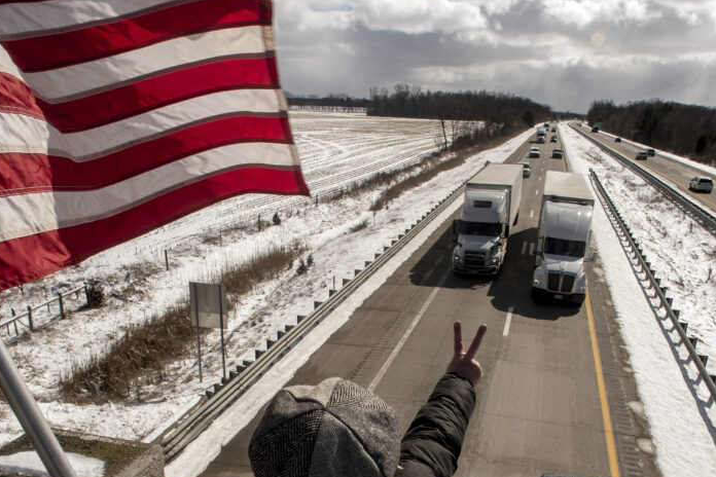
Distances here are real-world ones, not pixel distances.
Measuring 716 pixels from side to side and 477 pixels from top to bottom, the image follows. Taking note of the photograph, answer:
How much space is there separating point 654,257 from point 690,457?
20.9 m

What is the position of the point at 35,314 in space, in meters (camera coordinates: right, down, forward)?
(-12.67, 2.97, 20.88)

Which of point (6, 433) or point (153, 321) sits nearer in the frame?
point (6, 433)

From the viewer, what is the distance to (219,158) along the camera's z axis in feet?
13.5

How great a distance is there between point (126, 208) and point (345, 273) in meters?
20.9

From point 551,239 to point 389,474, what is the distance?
19996 millimetres

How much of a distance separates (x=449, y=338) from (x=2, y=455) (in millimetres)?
14897

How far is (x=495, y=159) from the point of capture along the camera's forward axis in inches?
2855

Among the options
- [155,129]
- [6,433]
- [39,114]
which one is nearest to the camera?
[39,114]

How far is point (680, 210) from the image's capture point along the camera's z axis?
43.3 meters

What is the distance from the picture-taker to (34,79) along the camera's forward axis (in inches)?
124

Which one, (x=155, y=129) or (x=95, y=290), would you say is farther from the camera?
(x=95, y=290)

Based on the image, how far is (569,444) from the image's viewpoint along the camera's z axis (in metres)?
11.6

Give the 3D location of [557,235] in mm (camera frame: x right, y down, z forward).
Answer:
(6978, -46, 20165)

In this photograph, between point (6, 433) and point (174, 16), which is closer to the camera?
point (174, 16)

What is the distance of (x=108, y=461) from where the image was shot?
260cm

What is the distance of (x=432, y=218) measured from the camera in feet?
111

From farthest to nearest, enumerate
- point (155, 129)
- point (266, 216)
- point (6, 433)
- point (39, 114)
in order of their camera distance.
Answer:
1. point (266, 216)
2. point (6, 433)
3. point (155, 129)
4. point (39, 114)

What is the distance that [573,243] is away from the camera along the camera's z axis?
20009mm

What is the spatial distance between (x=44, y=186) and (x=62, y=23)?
104cm

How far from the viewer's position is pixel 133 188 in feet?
11.5

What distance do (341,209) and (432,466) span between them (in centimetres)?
4051

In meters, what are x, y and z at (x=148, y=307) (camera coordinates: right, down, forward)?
(-8.65, 2.87, 22.25)
